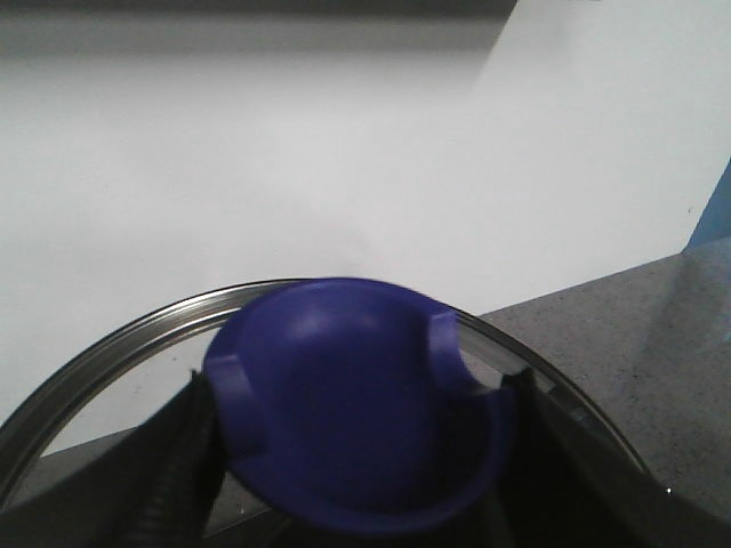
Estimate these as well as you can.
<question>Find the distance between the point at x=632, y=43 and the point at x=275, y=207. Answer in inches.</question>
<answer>roughly 12.5in</answer>
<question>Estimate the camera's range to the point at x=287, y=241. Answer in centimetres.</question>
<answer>Maybe 37.6cm.</answer>
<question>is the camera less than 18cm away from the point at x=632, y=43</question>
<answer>no</answer>
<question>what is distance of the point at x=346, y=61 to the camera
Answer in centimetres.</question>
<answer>It's 33.6cm away.</answer>
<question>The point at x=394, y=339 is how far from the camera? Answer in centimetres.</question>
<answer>Depth: 12.7cm.</answer>
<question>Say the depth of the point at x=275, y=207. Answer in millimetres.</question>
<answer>Maybe 358mm.</answer>
